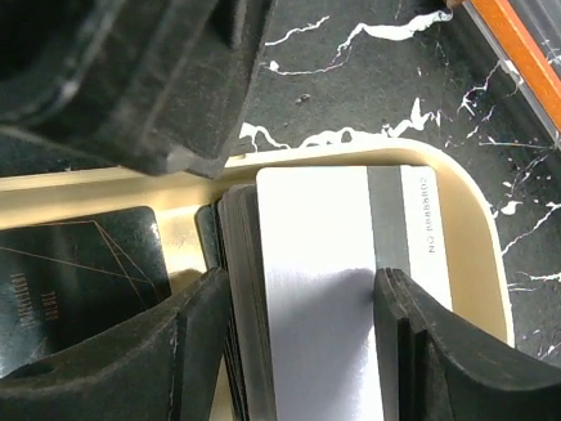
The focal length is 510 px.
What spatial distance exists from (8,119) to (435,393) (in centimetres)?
6.6

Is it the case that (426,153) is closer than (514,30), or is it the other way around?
(426,153)

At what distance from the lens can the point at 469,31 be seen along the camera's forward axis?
0.727 ft

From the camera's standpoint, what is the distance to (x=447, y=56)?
0.216 metres

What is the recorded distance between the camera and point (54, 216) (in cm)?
14.8

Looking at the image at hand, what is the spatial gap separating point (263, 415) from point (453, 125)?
140 mm

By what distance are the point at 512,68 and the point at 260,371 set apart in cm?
17.7

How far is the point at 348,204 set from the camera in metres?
0.146

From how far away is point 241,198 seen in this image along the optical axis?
15.4cm

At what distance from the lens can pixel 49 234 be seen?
0.147 meters

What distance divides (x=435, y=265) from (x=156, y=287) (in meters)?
0.087

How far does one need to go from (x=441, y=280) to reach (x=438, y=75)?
0.099 m

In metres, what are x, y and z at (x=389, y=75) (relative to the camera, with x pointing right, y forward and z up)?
(0.045, 0.204, 0.055)

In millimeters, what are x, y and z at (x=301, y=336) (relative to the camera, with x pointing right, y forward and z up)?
(6, 139, -35)

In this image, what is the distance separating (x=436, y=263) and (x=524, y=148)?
0.105m

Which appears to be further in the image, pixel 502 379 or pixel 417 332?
pixel 417 332

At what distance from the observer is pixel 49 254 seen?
14.7 centimetres

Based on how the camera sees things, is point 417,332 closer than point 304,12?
Yes

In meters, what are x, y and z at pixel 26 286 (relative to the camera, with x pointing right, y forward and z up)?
(-0.069, 0.145, -0.021)

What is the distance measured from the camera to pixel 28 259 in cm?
14.5

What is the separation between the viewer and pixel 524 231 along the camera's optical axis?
223mm

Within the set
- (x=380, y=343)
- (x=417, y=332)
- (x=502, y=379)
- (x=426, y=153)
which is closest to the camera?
(x=502, y=379)

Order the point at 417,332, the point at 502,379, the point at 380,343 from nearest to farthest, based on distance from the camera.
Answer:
1. the point at 502,379
2. the point at 417,332
3. the point at 380,343
